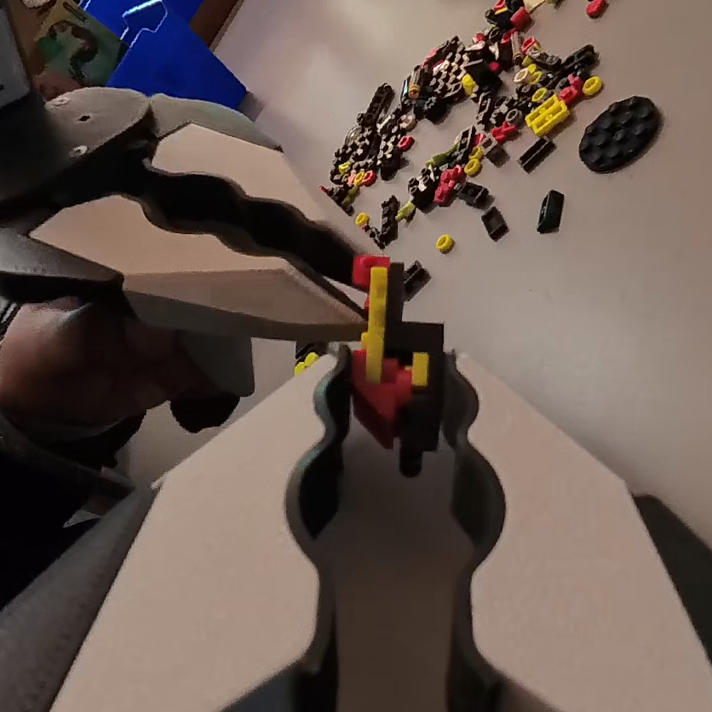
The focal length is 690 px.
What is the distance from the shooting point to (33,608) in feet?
0.252

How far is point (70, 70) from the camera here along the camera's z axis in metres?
0.725

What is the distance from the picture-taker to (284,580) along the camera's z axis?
0.257ft

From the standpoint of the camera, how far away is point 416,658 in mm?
217

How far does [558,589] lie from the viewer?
75 millimetres

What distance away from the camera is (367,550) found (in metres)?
0.259

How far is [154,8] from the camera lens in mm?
700

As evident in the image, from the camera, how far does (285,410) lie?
0.111 meters
